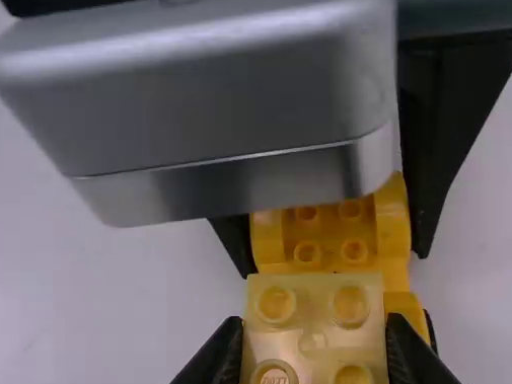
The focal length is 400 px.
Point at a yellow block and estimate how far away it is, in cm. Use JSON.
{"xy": [313, 373], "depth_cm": 8.2}
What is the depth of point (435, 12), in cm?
4.9
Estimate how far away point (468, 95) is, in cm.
9.9
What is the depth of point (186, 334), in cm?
14.8
